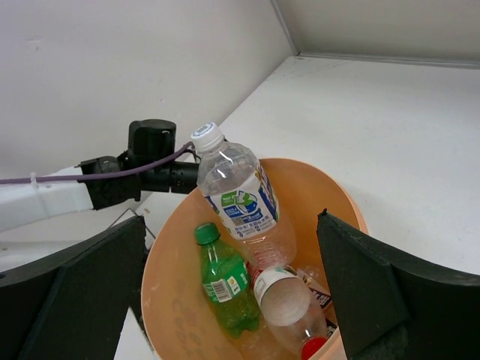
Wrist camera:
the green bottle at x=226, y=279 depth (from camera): 370 millimetres
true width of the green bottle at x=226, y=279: 58 millimetres
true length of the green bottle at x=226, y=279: 155 millimetres
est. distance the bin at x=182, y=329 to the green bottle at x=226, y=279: 75 millimetres
